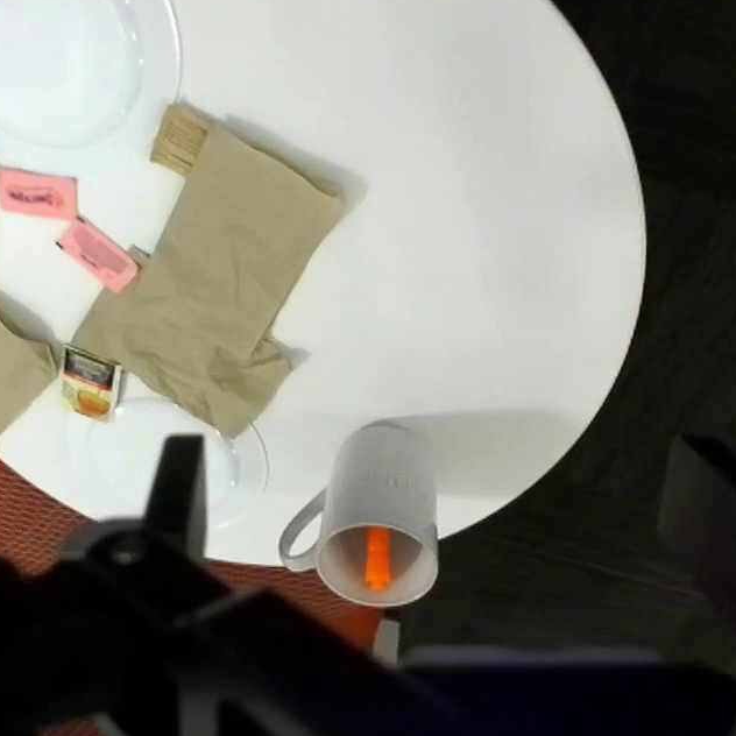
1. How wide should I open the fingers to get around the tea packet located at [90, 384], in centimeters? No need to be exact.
5 centimeters.
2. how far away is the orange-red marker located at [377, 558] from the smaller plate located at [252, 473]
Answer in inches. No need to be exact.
6 inches.
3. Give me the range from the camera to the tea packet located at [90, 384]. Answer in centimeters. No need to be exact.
72 centimeters.
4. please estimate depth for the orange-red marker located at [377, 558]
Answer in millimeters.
663 millimeters.
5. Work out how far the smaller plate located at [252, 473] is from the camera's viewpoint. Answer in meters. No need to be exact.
0.76 meters.
